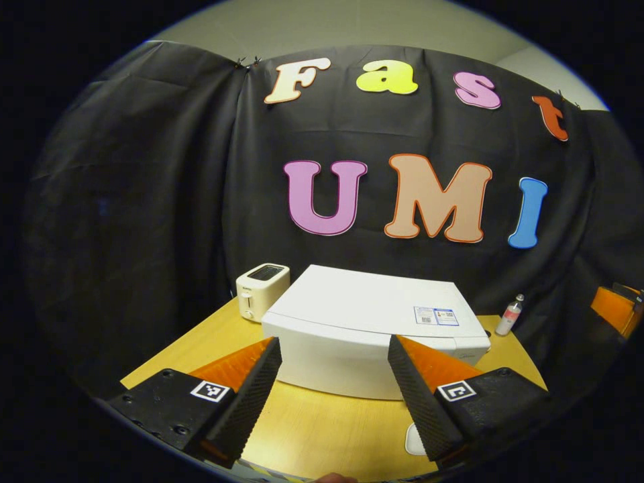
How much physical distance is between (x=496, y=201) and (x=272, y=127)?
964 millimetres

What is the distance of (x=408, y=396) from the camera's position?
8.0cm

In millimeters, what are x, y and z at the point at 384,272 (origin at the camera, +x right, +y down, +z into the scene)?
(226, 128, 745)

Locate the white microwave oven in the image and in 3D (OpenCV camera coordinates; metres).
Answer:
[369, 328], at (0.078, 0.165, 0.325)

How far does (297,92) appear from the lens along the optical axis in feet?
2.40

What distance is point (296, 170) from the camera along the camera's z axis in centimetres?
81.1

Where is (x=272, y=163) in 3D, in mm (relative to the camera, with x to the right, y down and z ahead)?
(-218, -380, 849)

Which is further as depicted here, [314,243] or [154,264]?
[314,243]

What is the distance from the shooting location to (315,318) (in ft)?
1.15

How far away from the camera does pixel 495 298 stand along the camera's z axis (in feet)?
2.00

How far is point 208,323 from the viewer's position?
0.62 meters

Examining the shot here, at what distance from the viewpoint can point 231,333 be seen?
0.59 m

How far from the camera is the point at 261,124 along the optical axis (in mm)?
828

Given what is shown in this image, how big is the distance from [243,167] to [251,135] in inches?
6.96

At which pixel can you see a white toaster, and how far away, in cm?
(262, 290), 65.2 cm

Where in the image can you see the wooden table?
[321,428]

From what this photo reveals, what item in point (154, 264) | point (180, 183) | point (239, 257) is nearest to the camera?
point (154, 264)

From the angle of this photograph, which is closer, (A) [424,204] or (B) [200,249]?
(A) [424,204]

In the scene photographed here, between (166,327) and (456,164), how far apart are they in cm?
119.2

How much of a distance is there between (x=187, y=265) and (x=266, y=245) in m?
0.36
